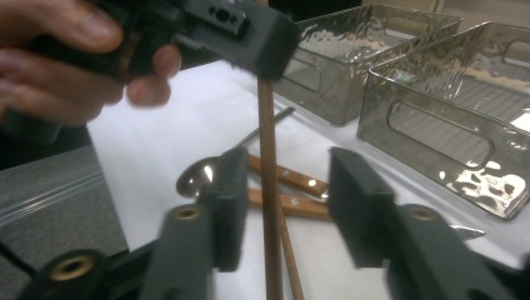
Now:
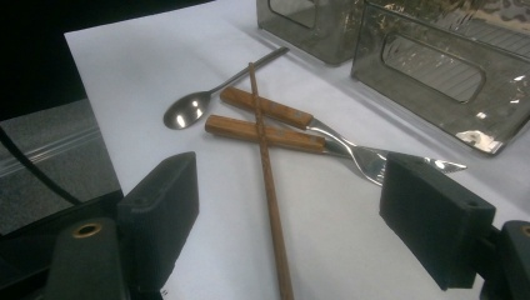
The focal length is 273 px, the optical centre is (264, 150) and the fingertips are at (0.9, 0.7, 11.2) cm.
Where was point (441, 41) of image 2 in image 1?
[445, 112]
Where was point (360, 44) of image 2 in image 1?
[365, 107]
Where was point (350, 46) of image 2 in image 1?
[355, 107]
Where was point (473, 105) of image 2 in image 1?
[484, 171]
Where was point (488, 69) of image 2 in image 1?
[494, 138]
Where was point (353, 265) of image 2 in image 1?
out of view
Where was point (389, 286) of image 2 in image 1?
out of view
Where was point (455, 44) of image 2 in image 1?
[459, 115]
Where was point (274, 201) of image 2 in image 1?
[296, 279]
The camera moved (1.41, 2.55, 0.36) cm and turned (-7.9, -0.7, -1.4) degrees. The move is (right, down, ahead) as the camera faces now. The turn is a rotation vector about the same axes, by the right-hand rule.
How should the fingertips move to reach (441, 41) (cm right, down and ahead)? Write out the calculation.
In image 1: (445, 112)
Lens distortion: small
Without the rotation = (445, 112) rotated by (7.9, 0.7, 1.4) degrees = (456, 77)
Shift in y = 77 - 41 = 36 px
Pixels from centre = 77 - 150 = -73 px
Depth = (focal length * move down - pixels from centre * move ahead) / shift = (273 * 2.55 - (-73) * 0.36) / 36 = (696.15 - (-26.28)) / 36 = 722.43 / 36 = 20.1 cm
Right of the camera ≈ 13.2 cm
Down from the camera ≈ -8.1 cm
Offset = (right, down, depth) - fingertips = (13.2, -8.1, 20.1) - (0.9, 0.7, 11.2) = (12.3, -8.8, 8.9) cm
Between the fingers? no
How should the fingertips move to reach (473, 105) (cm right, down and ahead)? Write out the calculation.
In image 1: (484, 171)
Lens distortion: small
Without the rotation = (484, 171) rotated by (7.9, 0.7, 1.4) degrees = (489, 139)
Shift in y = 139 - 105 = 34 px
Pixels from centre = 139 - 150 = -11 px
Depth = (focal length * move down - pixels from centre * move ahead) / shift = (273 * 2.55 - (-11) * 0.36) / 34 = (696.15 - (-3.96)) / 34 = 700.11 / 34 = 20.6 cm
Right of the camera = (x - centre x) * depth / focal length = (473 - 264) * 20.6 / 273 = 15.8 cm
Down from the camera = (y - centre y) * depth / focal length = (105 - 150) * 20.6 / 273 = -3.4 cm
Offset = (right, down, depth) - fingertips = (15.8, -3.4, 20.6) - (0.9, 0.7, 11.2) = (14.9, -4.1, 9.4) cm
Between the fingers? no
